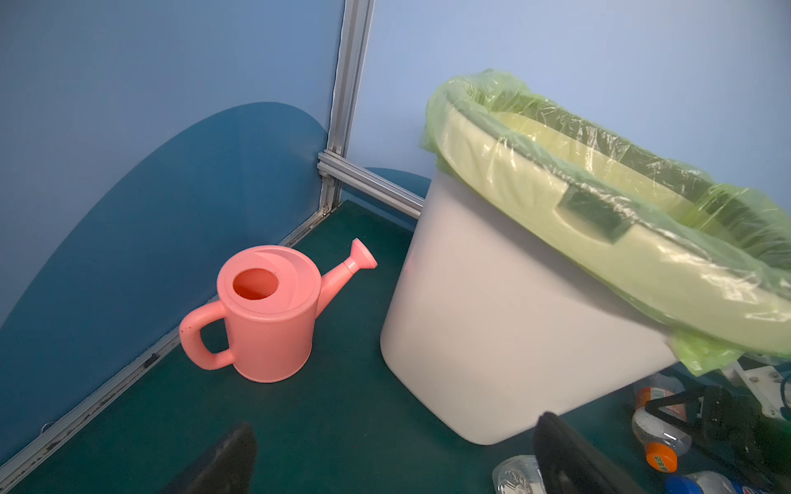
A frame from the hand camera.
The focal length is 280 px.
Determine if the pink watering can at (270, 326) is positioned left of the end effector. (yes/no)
yes
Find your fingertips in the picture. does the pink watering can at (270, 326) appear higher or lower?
higher
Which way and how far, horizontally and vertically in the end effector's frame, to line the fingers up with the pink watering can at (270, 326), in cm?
left 10.5, down 6.5
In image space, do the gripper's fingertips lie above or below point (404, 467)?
above
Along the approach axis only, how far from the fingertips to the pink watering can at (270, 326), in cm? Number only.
14.4
